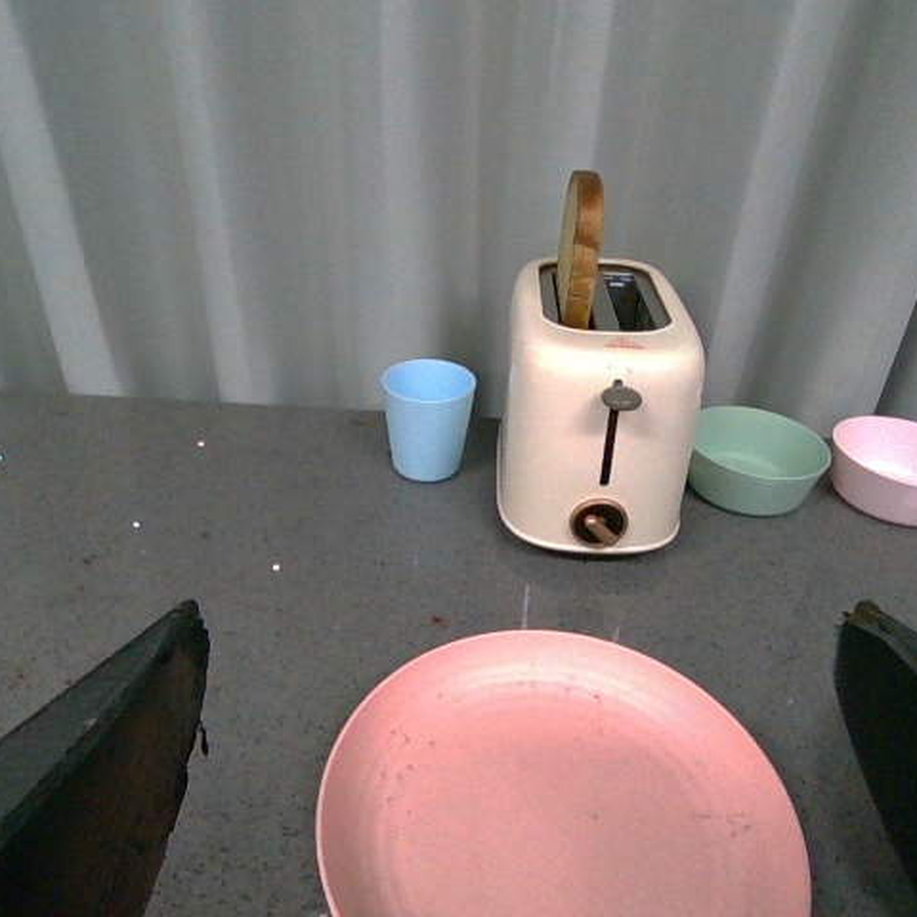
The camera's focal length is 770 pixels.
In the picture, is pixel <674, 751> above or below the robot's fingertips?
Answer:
Below
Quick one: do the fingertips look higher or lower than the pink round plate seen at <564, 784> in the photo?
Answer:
Higher
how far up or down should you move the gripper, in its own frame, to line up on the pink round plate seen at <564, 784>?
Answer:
Down by 27.1 cm
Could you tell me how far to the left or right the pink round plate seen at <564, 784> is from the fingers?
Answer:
Right by 5.1 cm
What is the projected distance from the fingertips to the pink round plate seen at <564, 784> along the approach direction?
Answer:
Roughly 18.4 cm
